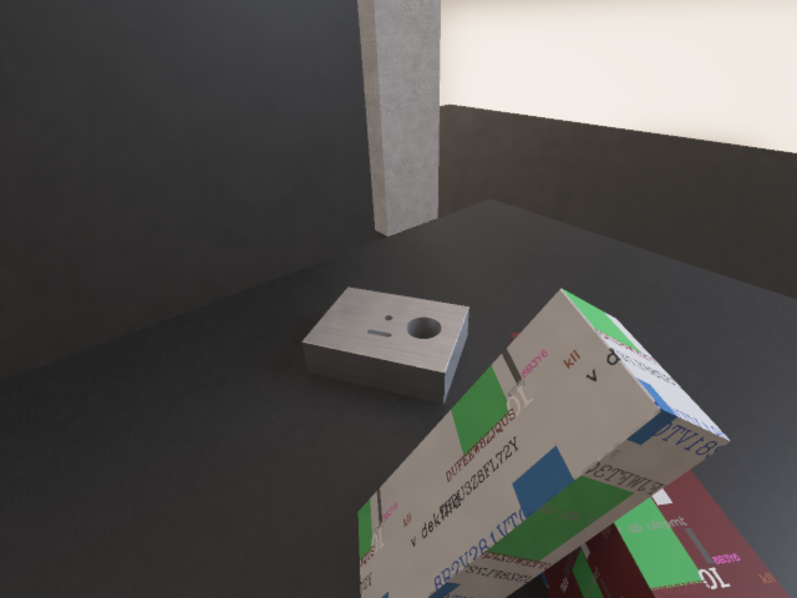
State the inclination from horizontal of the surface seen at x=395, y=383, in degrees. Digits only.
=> 90
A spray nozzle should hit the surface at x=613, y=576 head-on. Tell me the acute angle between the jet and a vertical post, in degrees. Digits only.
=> 90
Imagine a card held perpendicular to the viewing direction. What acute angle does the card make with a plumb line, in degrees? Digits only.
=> 34
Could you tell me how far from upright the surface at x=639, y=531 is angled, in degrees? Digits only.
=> 90
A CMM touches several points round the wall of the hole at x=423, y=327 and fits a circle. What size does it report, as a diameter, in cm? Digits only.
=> 2.7
